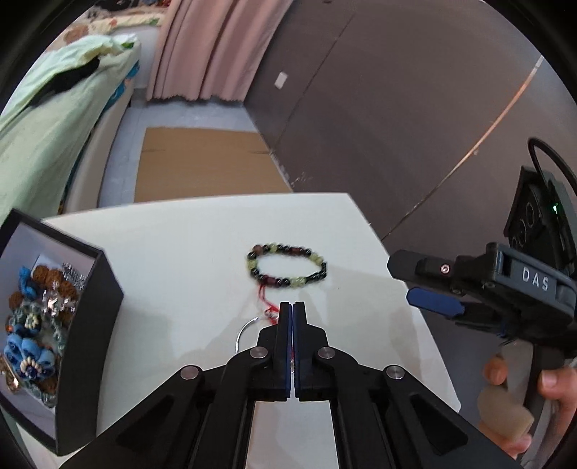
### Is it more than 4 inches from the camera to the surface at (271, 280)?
yes

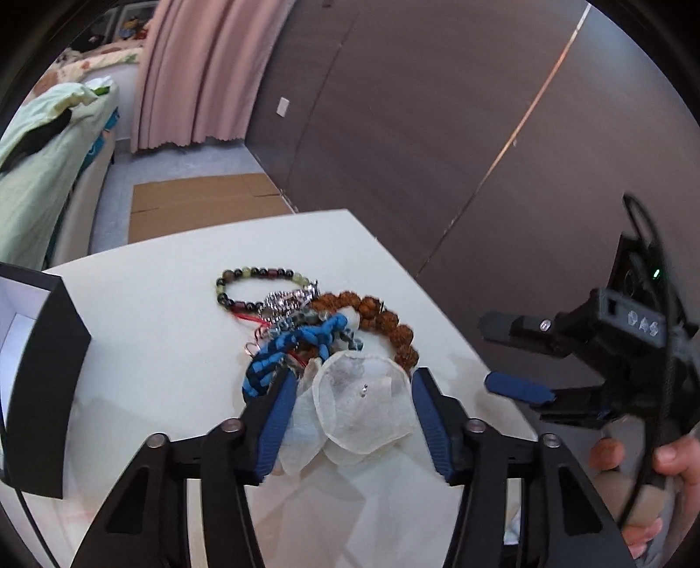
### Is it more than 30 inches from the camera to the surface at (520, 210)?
no

